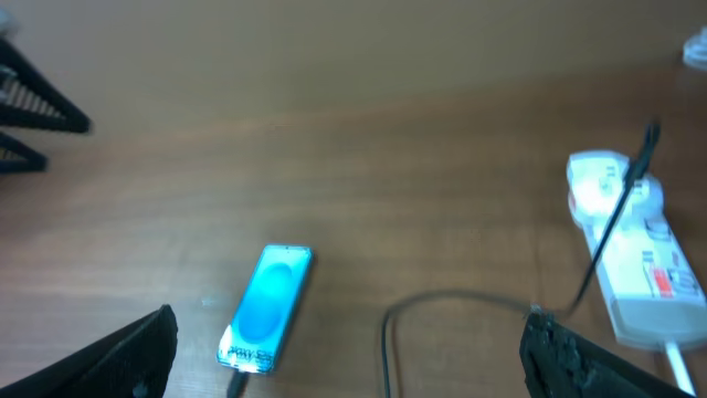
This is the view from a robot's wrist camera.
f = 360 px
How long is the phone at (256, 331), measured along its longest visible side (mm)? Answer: 148 mm.
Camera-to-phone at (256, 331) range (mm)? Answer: 378 mm.
